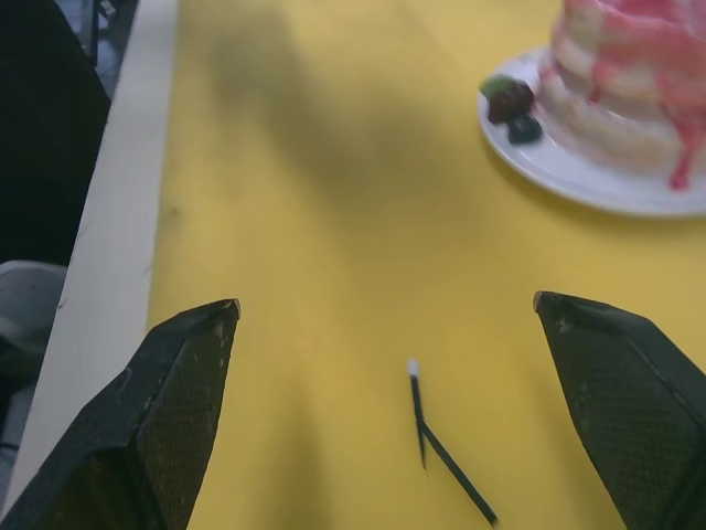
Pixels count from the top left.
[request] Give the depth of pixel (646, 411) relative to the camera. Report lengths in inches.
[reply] 2.6 in.
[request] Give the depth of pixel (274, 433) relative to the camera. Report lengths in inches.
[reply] 4.9 in.
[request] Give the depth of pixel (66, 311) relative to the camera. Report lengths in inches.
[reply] 6.9 in.
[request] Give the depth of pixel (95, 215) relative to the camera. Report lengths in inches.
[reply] 8.2 in.
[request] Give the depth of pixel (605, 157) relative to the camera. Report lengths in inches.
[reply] 6.5 in.
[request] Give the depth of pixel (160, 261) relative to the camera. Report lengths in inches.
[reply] 6.7 in.
